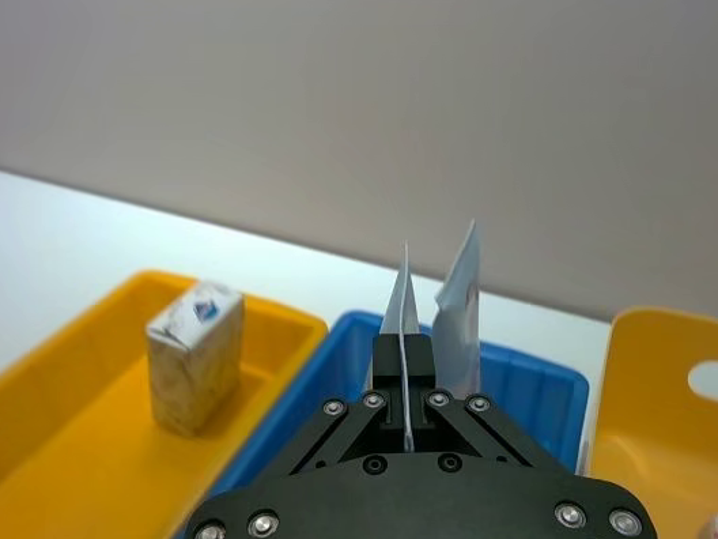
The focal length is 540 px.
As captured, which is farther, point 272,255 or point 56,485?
point 272,255

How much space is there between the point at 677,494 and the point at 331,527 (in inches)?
13.16

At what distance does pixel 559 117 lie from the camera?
0.424m

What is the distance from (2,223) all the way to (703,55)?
712 millimetres

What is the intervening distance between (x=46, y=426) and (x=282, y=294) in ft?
0.760

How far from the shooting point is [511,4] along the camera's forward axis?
0.398 meters

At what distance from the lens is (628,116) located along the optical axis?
1.323 ft

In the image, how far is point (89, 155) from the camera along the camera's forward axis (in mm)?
677

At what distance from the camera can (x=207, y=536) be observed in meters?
0.108

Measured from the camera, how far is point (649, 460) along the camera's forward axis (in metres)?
0.358

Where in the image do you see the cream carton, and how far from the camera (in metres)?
(195, 355), 0.327 metres

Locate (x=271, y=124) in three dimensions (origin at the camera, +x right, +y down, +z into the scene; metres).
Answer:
(-0.087, -0.145, 0.542)

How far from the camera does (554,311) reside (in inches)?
19.87

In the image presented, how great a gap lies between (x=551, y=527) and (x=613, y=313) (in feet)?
1.418

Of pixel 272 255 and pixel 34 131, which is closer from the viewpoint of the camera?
pixel 272 255

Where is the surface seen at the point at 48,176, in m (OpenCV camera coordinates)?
(-0.415, -0.125, 0.728)

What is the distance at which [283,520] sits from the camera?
0.366 ft

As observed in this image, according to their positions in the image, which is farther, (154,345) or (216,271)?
(216,271)
